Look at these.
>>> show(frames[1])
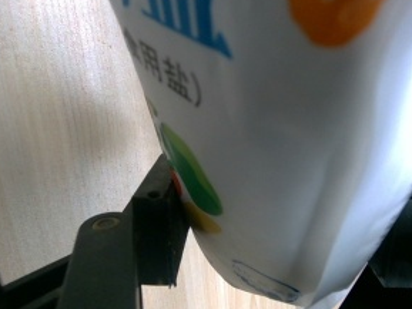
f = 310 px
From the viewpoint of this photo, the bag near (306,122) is 44 mm away.
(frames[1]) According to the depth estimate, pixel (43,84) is 138 mm from the camera.
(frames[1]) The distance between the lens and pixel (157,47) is 50 mm.
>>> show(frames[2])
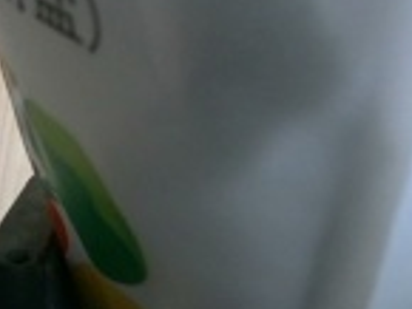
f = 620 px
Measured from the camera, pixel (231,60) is 46 mm away.
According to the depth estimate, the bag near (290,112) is 48 mm from the camera.
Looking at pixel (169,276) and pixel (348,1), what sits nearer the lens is pixel (348,1).
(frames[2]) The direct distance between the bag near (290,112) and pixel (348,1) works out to 10 mm.
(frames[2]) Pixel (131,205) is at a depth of 60 mm.
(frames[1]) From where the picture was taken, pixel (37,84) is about 137 mm away.
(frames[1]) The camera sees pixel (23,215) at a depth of 137 mm.
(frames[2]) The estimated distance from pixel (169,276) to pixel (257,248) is 12 mm.
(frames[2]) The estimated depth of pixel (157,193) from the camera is 57 mm.
